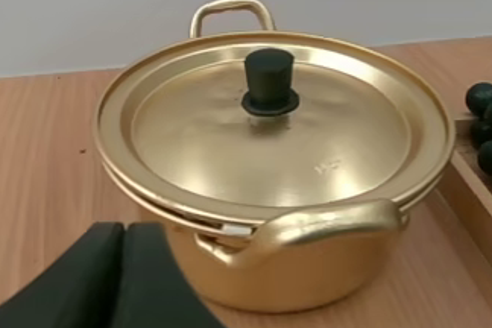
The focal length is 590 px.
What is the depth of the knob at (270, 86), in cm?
27.3
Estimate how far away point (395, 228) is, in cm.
20.1
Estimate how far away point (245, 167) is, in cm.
25.3
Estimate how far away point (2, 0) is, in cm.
46.3
